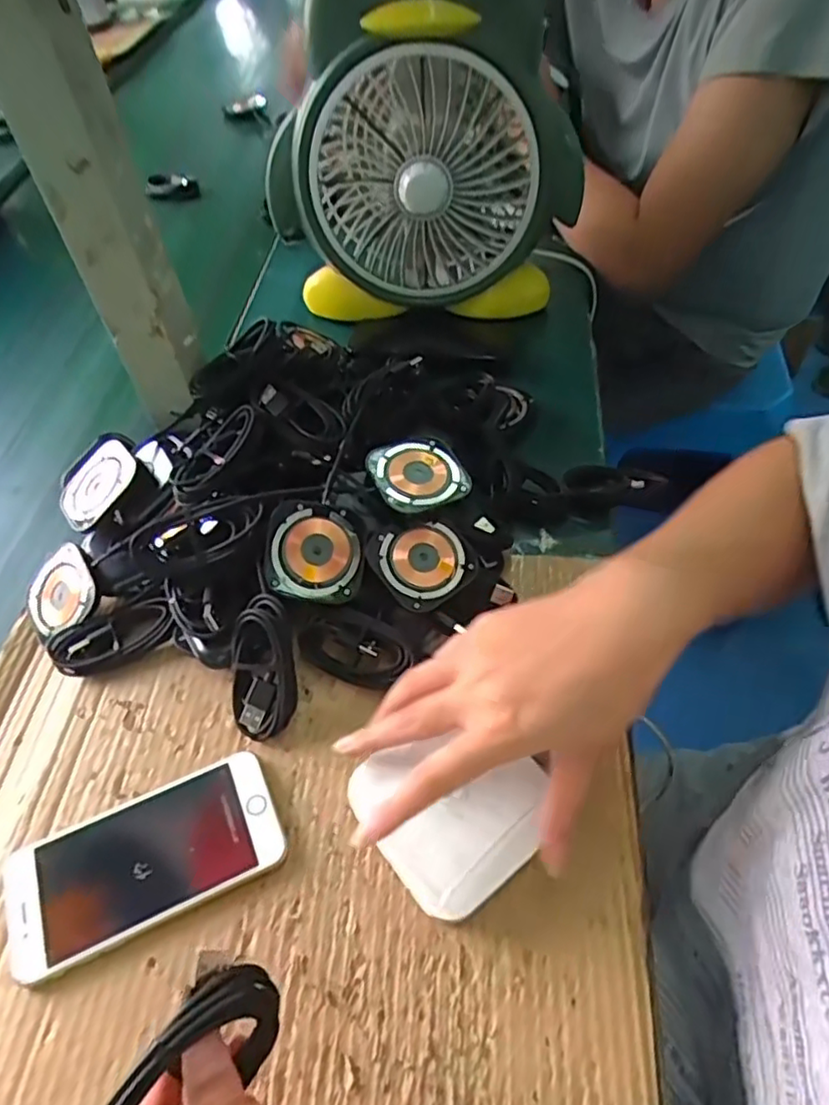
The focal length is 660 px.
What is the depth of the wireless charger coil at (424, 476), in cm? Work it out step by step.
Edge pixels: (369, 476), (470, 476)
Actual size ≈ 6.7 cm
Size in the image = 470 - 369 = 101 px
Distance = focal length · actual size / size in the image = 660 · 6.7 / 101 = 43.8 cm
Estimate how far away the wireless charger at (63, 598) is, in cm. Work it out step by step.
Edge pixels: (27, 608), (92, 573)
Actual size ≈ 4.9 cm
Size in the image = √((92 - 27)² + (608 - 573)²) = 74 px
Distance = focal length · actual size / size in the image = 660 · 4.9 / 74 = 43.7 cm
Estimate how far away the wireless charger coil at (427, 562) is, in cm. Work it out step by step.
Edge pixels: (380, 532), (437, 607)
Actual size ≈ 6.0 cm
Size in the image = √((437 - 380)² + (607 - 532)²) = 94 px
Distance = focal length · actual size / size in the image = 660 · 6.0 / 94 = 42.1 cm
